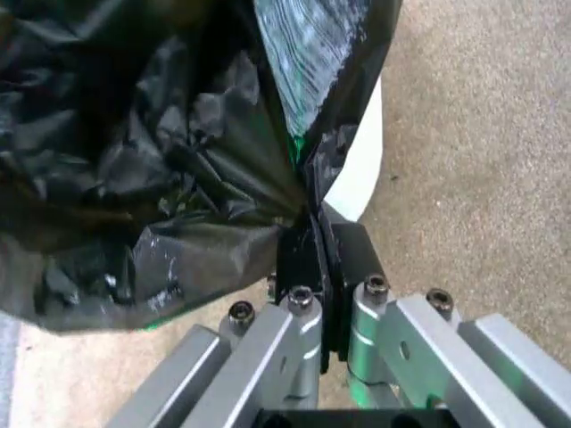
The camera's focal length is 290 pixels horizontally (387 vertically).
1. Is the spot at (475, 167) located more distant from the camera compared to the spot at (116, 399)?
No
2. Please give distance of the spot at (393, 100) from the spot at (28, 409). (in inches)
Approx. 27.6 in
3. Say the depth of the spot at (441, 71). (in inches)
Approx. 13.4 in
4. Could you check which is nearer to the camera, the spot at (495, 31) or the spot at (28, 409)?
The spot at (495, 31)
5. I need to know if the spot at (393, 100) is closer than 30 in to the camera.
Yes
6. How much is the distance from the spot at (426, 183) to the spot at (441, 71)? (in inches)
Approx. 4.2 in
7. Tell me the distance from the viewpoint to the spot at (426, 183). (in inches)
Approx. 12.5 in
